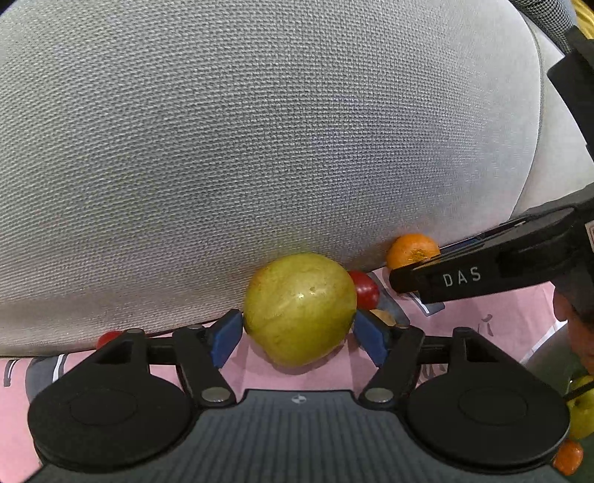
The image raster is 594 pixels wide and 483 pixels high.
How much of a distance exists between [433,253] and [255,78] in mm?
173

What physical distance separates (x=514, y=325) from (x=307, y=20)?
27.4cm

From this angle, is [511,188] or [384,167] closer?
[384,167]

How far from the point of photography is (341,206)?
17.2cm

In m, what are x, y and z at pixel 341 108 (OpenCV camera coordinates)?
(0.023, -0.074, 0.136)

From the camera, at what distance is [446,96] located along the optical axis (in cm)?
15.4

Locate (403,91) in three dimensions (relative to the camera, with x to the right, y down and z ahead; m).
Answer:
(0.064, -0.094, 0.142)

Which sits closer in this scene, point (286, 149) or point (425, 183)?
point (286, 149)

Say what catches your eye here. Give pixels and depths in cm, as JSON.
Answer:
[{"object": "pear", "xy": [300, 308], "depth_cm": 14.2}]

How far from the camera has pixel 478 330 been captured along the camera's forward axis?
185 mm

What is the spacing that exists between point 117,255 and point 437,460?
0.16 meters

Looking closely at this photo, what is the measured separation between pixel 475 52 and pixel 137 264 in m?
0.28

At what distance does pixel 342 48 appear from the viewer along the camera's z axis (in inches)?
4.62

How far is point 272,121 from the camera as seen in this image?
0.13 metres

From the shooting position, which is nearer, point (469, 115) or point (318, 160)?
point (318, 160)

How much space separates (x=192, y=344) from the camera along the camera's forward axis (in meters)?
0.09

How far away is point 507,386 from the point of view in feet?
0.17

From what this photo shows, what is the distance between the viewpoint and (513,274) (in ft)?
0.28
